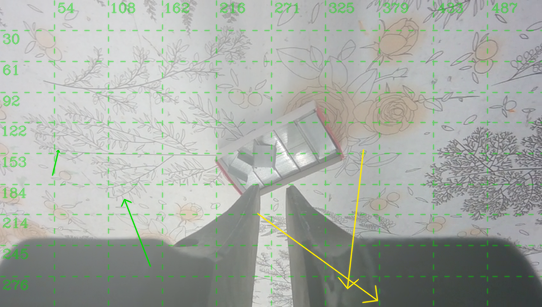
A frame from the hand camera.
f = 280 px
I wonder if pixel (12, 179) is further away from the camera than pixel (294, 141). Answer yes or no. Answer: Yes.
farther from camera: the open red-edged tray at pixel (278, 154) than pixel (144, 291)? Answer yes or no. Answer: Yes.
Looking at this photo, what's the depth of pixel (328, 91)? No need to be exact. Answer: It's about 152 mm away.
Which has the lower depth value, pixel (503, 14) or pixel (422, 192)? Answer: Pixel (503, 14) is closer to the camera.
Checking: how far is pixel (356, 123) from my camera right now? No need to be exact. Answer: Its depth is about 160 mm.
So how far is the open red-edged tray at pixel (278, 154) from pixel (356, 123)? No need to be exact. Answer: Looks like 50 mm.
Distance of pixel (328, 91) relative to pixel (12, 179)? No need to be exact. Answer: They're about 231 mm apart.
